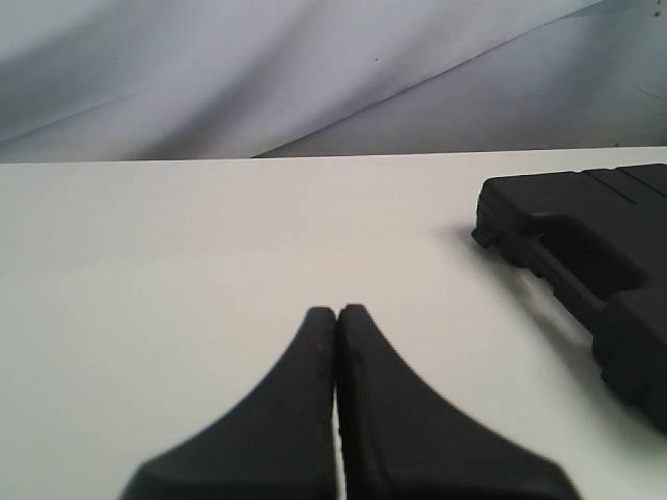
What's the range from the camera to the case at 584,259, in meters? 0.424 meters
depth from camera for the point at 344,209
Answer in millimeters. 566 millimeters
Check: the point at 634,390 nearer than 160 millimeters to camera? nope
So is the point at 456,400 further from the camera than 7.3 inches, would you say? yep
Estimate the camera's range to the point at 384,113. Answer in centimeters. 95.1 centimeters
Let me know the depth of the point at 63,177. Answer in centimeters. 63.3 centimeters
